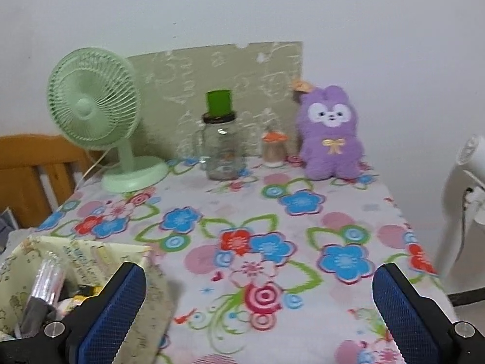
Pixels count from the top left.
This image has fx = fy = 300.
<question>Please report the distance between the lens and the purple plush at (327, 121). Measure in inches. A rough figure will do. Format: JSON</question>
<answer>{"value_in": 24}</answer>
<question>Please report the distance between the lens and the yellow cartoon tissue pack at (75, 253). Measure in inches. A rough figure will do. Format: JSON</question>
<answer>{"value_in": 12}</answer>
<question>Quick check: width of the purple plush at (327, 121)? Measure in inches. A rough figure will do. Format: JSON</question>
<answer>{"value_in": 5}</answer>
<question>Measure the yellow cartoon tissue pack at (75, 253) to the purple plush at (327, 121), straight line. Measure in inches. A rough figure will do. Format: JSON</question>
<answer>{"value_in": 21}</answer>
